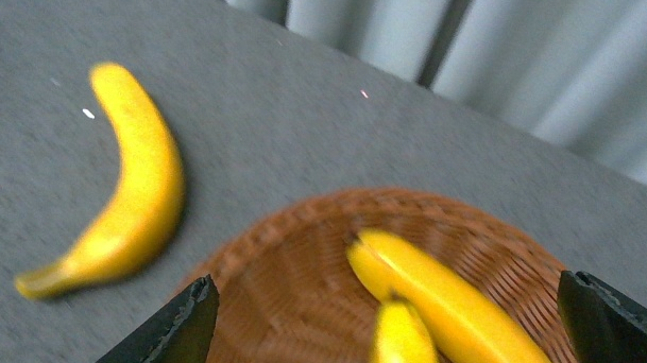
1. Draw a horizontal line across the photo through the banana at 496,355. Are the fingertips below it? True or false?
False.
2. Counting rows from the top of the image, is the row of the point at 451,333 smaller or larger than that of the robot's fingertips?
The row number is larger for the point at 451,333.
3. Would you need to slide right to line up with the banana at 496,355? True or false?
true
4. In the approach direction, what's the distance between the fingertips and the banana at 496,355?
The banana at 496,355: 7.8 cm.
